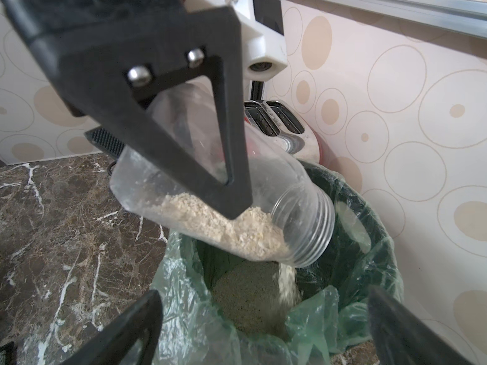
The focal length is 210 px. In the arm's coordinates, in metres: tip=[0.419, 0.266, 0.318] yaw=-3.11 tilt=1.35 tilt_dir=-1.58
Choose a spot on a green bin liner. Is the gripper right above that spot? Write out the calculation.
Green bin liner: at (201, 340)
Going straight down, the gripper lands at: (249, 337)
Error right in the image ≈ -0.028 m
Error up in the image ≈ -0.002 m
Image right, in the arm's axes = (cos(yaw), sin(yaw)) = (cos(-3.11), sin(-3.11)) = (-1.000, -0.032)
Image up, in the arm's axes = (-sin(yaw), cos(yaw)) = (0.032, -1.000)
Move = error right × image right + error up × image up = -0.028 × (-1.000, -0.032) + (-0.002) × (0.032, -1.000) = (0.028, 0.003) m
Target = tip + move = (0.419, 0.266) + (0.028, 0.003) = (0.447, 0.269) m
Distance to move = √(0.028² + 0.003²) = 0.028 m
Lined up (within 0.02 m)? 0.028 ≥ 0.02, so no
